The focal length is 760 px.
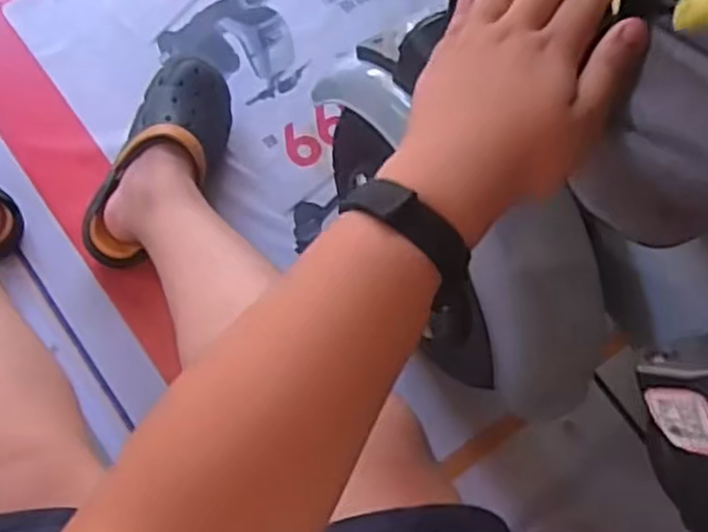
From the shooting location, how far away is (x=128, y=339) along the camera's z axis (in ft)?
3.28

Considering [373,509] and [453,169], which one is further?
[373,509]

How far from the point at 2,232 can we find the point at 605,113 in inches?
31.42

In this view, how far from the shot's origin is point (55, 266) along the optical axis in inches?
40.25

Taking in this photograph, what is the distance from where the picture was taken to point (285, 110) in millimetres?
1139

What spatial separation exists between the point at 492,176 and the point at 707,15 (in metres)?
0.11

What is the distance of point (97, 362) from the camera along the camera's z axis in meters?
0.97

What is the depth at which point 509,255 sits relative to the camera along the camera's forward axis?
2.189 feet

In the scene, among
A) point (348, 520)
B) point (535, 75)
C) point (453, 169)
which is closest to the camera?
point (453, 169)

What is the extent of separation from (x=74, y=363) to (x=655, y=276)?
0.68m

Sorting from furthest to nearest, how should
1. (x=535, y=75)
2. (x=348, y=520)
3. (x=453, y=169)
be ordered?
1. (x=348, y=520)
2. (x=535, y=75)
3. (x=453, y=169)

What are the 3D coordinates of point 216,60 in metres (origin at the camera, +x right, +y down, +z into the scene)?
(-0.218, -0.320, 1.170)

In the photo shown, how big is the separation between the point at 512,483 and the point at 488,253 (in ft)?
1.34

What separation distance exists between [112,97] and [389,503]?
793 mm

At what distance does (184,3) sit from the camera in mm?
1197

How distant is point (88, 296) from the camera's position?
1020 millimetres

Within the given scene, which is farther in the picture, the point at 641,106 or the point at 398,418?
the point at 398,418

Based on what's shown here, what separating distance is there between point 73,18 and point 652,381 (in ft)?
3.66

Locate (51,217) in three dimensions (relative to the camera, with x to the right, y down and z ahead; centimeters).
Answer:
(-43.5, -6.9, 104.1)

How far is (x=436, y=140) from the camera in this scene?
1.289ft

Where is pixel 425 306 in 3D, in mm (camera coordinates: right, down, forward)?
(31, 19, 367)

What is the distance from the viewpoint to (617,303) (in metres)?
0.71
